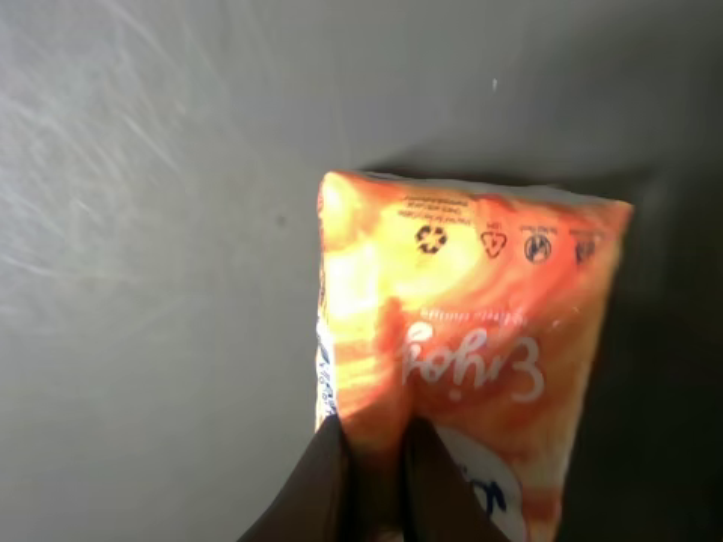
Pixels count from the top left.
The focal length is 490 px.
Q: What's the depth to the spot at (582, 160) (centimeters)? No need to be exact. Say it as you would aloud.
A: Ten centimetres
Q: Tell me how far into the scene the spot at (79, 208) sits, measured from the camera. Report lengths in centimeters. No need to be exact. Say it as you would aloud.
A: Ten centimetres
Q: What's the z-distance of the spot at (402, 252) from the camera (centimeters)? No need to be exact. Say it as you would aloud.
A: Seven centimetres
Q: distance camera the spot at (443, 348)
Report lengths in centimeters. No need to be exact. Say it as you would aloud.
A: Eight centimetres
